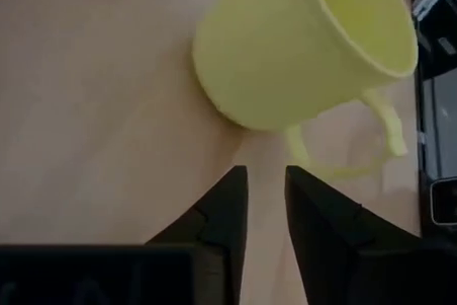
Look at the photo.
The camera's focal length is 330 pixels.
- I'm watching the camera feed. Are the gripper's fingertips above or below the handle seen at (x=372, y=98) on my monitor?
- Below.
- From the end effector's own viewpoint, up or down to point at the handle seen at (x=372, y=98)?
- Up.
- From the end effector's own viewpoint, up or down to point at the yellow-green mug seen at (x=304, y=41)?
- Up.
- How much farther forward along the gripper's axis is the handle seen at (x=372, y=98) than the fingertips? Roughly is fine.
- 4 centimetres.
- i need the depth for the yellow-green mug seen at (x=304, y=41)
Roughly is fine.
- 13 centimetres.
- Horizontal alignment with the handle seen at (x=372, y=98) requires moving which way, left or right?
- Right.
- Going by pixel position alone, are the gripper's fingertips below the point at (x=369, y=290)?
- No.
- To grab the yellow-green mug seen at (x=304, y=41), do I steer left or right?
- Right.
